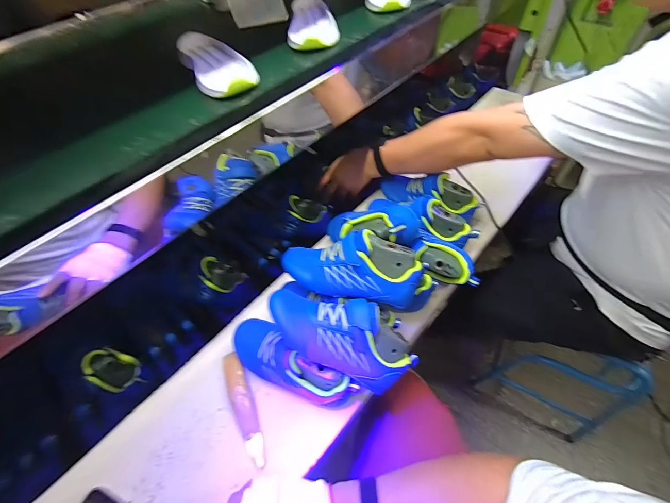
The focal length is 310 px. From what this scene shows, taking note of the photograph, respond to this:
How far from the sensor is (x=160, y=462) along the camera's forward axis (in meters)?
0.44

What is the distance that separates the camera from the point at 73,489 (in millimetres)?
431

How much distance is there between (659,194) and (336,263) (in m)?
0.48

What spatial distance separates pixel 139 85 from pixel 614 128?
98.5 cm

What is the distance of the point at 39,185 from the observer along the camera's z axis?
1.964ft

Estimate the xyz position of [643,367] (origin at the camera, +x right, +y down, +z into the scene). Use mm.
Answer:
(686, 257, 683)

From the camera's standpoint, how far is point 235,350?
0.50 m

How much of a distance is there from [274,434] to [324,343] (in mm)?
174

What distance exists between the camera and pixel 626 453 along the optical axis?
1010 mm

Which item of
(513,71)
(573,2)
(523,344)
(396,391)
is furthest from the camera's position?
(523,344)

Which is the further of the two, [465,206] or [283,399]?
[465,206]

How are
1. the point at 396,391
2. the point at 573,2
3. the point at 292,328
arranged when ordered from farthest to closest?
the point at 573,2
the point at 396,391
the point at 292,328

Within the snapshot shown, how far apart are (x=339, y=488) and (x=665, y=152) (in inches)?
23.42

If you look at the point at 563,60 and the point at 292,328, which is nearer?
the point at 292,328

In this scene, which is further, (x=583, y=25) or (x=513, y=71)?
(x=513, y=71)

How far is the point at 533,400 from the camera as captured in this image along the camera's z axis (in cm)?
107.8

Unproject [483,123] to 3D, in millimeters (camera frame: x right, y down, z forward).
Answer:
(232, -199, 481)

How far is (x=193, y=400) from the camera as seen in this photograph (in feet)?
1.58

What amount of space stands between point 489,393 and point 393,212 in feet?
3.15

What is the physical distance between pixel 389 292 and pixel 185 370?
363 mm

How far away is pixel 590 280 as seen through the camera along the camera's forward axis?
1.999 feet

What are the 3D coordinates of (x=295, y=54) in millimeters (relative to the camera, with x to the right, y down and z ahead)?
(-66, -328, 512)

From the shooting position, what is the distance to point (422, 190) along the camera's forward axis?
2.049 feet
